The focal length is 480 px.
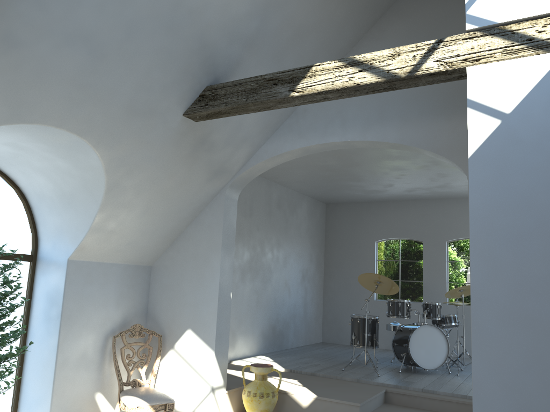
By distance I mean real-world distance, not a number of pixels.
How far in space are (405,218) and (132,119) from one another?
6840 millimetres

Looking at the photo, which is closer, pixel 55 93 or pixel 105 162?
pixel 55 93

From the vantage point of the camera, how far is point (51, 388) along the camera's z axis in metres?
4.57

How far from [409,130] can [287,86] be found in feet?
4.62

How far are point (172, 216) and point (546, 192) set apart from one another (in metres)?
3.70

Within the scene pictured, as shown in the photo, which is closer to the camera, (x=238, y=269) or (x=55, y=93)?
(x=55, y=93)

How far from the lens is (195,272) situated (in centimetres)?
542

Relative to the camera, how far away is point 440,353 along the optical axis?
678 cm

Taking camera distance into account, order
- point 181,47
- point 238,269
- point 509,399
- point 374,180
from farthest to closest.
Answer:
point 374,180
point 238,269
point 181,47
point 509,399

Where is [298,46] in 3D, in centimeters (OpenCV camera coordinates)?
(22, -148, 441)

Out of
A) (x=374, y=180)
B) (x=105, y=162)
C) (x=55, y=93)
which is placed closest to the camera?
(x=55, y=93)

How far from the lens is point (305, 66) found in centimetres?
364

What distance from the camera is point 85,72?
3.35 metres

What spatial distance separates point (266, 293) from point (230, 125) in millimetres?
4109

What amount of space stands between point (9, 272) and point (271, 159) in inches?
114

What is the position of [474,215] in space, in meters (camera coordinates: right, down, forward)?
(1.20, 0.06, 2.86)

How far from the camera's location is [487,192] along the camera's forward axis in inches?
112

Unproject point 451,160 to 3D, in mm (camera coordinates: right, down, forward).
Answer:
(1569, -407, 4223)

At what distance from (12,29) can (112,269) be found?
2963 millimetres

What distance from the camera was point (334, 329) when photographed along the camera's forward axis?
9.88m

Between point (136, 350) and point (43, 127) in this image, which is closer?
point (43, 127)

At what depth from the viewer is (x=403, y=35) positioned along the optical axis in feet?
15.2

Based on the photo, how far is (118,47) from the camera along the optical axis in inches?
132
